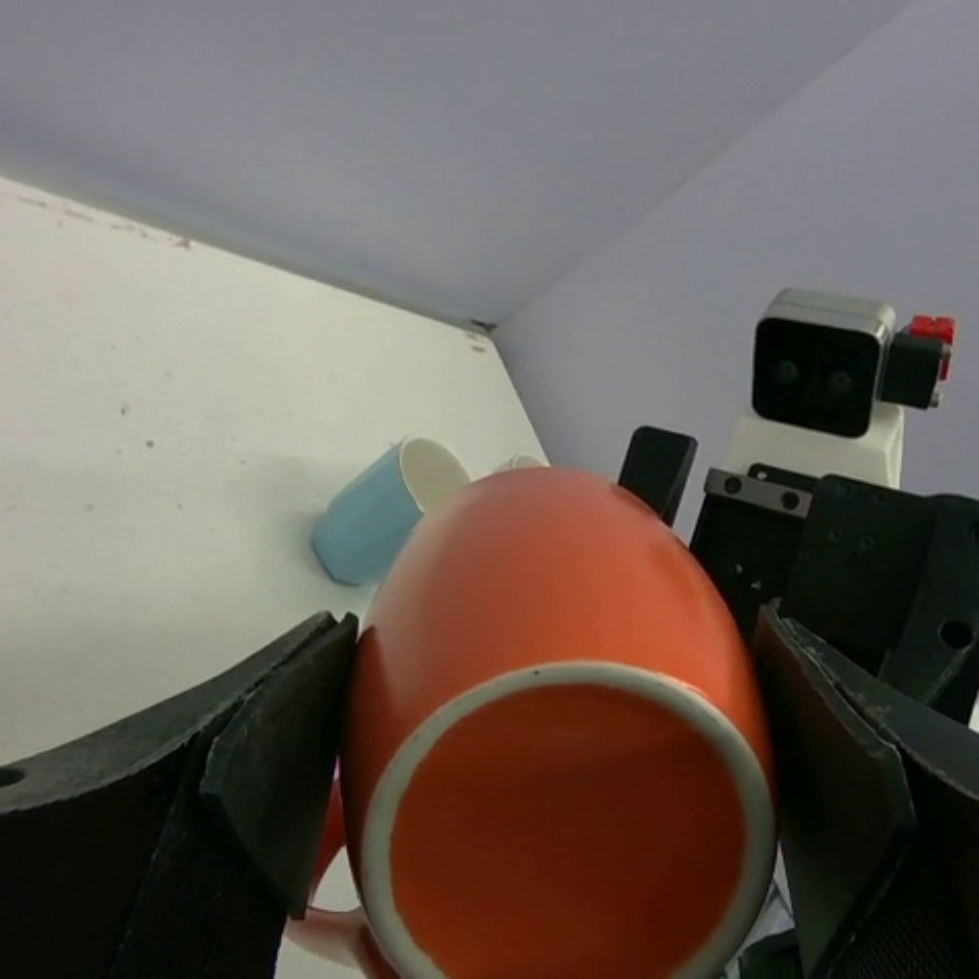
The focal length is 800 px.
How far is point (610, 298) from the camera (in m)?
1.016
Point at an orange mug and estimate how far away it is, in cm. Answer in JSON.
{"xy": [553, 814], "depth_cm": 11.0}
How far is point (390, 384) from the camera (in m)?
0.784
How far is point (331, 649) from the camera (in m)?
0.128
